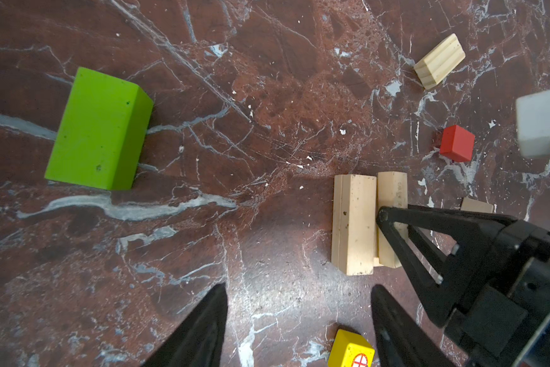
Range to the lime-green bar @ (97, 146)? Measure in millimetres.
about 123 mm
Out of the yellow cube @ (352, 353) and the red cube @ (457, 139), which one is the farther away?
the red cube
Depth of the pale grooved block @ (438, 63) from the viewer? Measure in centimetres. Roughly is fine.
about 23 cm
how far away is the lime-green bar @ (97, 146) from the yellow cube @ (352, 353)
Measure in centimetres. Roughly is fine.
about 23 cm
